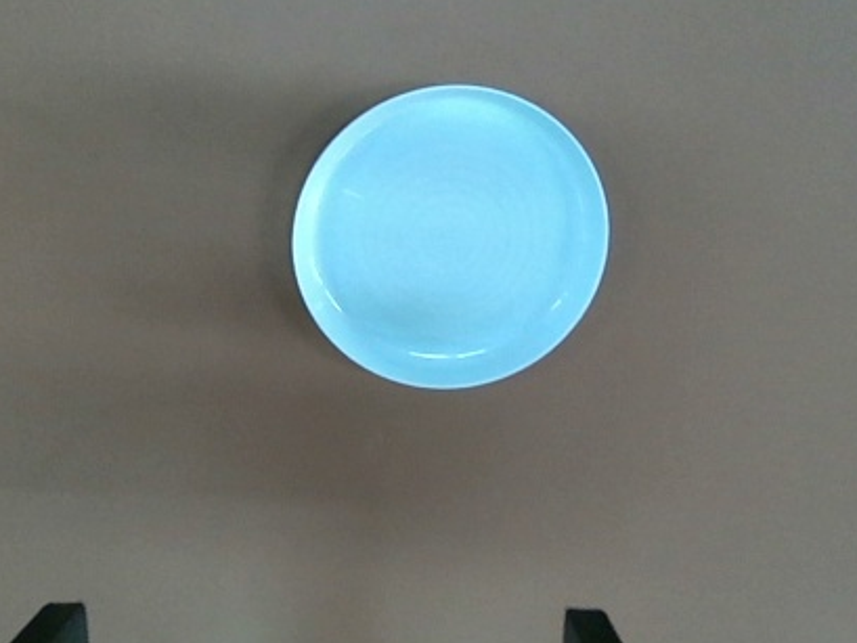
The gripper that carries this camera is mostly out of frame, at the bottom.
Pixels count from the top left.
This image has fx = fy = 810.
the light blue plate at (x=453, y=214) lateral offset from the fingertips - right by 5.3 centimeters
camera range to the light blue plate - 48.0 centimeters
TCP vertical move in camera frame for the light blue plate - up
